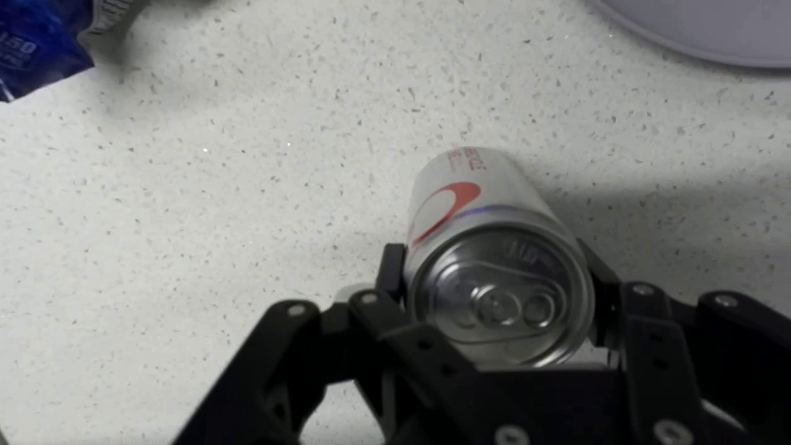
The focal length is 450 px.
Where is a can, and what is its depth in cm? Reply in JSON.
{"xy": [495, 271], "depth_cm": 13.7}
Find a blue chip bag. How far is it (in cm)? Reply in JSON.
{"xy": [45, 56], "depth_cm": 19.0}
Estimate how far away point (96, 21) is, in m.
0.205
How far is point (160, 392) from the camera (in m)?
0.305
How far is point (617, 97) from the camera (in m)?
0.209
